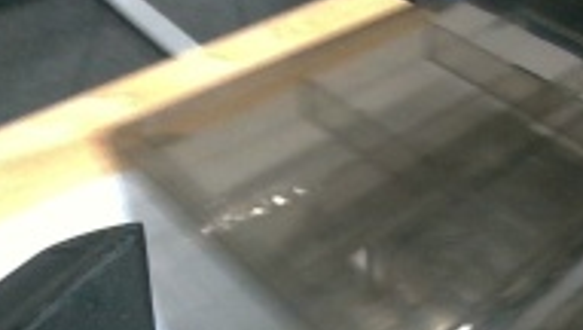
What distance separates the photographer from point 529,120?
0.272 m

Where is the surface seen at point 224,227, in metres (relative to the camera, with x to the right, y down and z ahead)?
(-0.017, 0.017, 0.182)

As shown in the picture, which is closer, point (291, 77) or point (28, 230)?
point (291, 77)

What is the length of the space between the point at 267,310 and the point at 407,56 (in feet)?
0.522

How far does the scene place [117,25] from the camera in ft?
5.742

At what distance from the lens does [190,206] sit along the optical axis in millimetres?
188

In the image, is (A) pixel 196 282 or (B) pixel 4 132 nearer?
(A) pixel 196 282

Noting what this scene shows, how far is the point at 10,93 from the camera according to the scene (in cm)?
154.5

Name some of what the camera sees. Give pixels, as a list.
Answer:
- box (434, 227)

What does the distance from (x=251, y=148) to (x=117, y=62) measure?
1440 mm

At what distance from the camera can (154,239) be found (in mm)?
224

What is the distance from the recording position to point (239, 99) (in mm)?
245

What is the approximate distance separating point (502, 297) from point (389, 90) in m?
0.145

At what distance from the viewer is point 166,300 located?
0.250m

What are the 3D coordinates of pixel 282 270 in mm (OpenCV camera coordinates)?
(-2, 27, 170)

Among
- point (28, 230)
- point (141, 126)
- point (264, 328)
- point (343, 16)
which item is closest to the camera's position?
point (264, 328)

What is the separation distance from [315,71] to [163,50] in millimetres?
1424

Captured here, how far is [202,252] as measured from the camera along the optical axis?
0.186 m
